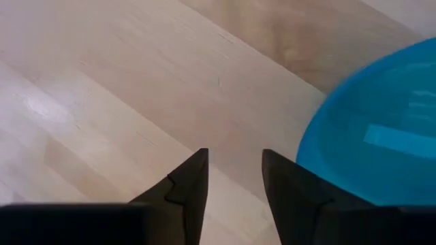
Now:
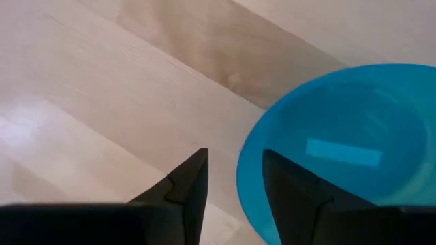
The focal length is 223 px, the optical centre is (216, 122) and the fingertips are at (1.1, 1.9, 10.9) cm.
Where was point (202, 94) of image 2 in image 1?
[252, 71]
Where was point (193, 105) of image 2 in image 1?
[241, 83]
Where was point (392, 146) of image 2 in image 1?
out of view
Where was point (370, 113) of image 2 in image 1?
out of view
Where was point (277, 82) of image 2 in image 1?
[340, 59]
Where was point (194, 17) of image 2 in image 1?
out of view
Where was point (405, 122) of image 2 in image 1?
out of view
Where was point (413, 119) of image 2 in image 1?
out of view
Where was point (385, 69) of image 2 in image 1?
out of view
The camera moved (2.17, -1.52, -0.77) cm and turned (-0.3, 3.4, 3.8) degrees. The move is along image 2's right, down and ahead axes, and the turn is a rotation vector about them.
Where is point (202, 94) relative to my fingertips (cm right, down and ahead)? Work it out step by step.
In image 1: (252, 71)
Lens distortion: small
Without the rotation = (252, 71) rotated by (0.3, -3.4, -3.8) degrees = (235, 68)
Parallax in x = 235 - 202 = 33 px
Pixels from centre = 235 - 216 = 19 px
Depth = (focal length * move right - pixels from centre * move ahead) / parallax = (223 * 2.17 - 19 * (-0.77)) / 33 = (483.91 - (-14.63)) / 33 = 498.54 / 33 = 15.1 cm
Right of the camera = (x - centre x) * depth / focal length = (202 - 216) * 15.1 / 223 = -0.9 cm
Down from the camera = (y - centre y) * depth / focal length = (94 - 122) * 15.1 / 223 = -1.9 cm
Offset = (right, down, depth) - fingertips = (-0.9, -1.9, 15.1) - (1.1, 1.9, 10.9) = (-2.0, -3.8, 4.2) cm
Is that point where the fingertips would close? no
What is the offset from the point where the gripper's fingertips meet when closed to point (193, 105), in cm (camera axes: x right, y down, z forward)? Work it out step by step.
In image 1: (241, 83)
Lens distortion: small
Without the rotation = (241, 83) rotated by (0.3, -3.4, -3.8) degrees = (225, 81)
Parallax in x = 225 - 193 = 32 px
Pixels from centre = 225 - 216 = 9 px
Depth = (focal length * move right - pixels from centre * move ahead) / parallax = (223 * 2.17 - 9 * (-0.77)) / 32 = (483.91 - (-6.93)) / 32 = 490.84 / 32 = 15.3 cm
Right of the camera = (x - centre x) * depth / focal length = (193 - 216) * 15.3 / 223 = -1.6 cm
Down from the camera = (y - centre y) * depth / focal length = (105 - 122) * 15.3 / 223 = -1.2 cm
Offset = (right, down, depth) - fingertips = (-1.6, -1.2, 15.3) - (1.1, 1.9, 10.9) = (-2.7, -3.1, 4.4) cm
Is that point where the fingertips would close? no
